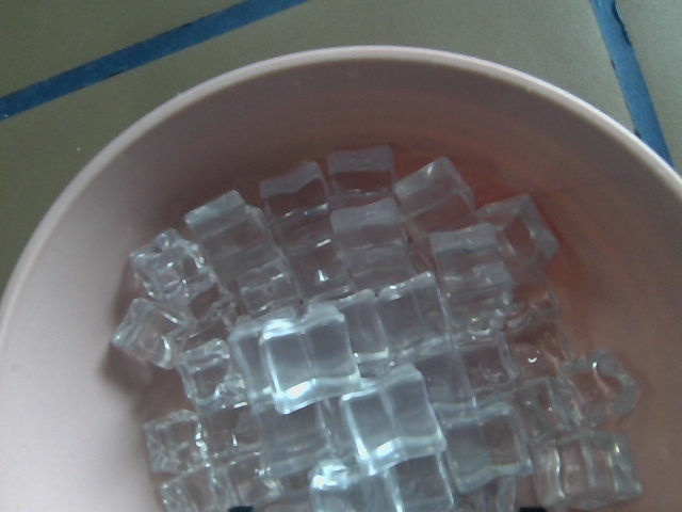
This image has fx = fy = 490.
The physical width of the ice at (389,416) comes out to 2.5 centimeters.
